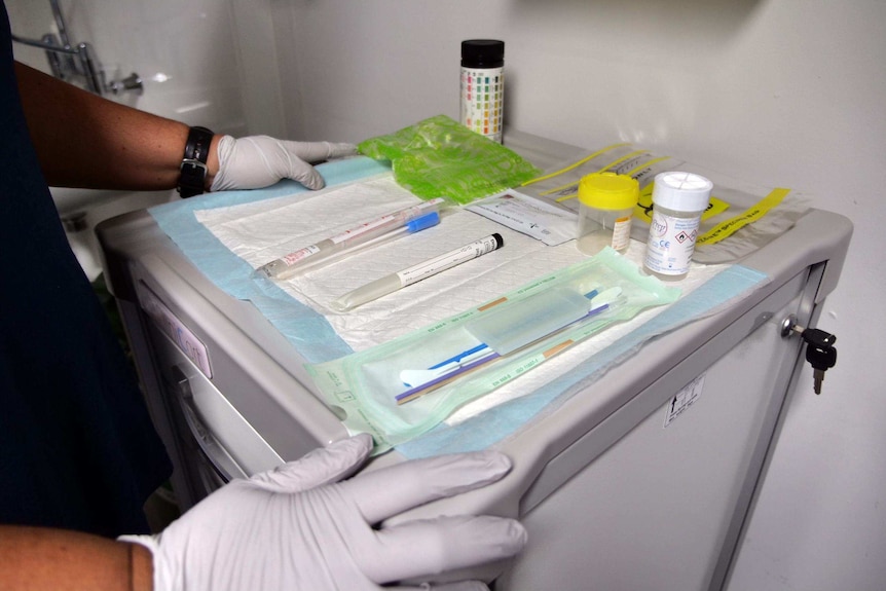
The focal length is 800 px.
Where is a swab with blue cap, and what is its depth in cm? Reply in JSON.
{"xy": [357, 238], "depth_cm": 66.7}
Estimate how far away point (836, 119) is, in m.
0.69
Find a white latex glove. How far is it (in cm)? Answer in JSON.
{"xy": [271, 161], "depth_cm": 75.5}
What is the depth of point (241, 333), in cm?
56.7
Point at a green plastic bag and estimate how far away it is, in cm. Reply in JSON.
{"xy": [448, 160], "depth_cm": 79.2}
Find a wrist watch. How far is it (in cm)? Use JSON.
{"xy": [194, 162], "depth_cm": 75.7}
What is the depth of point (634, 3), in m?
0.78
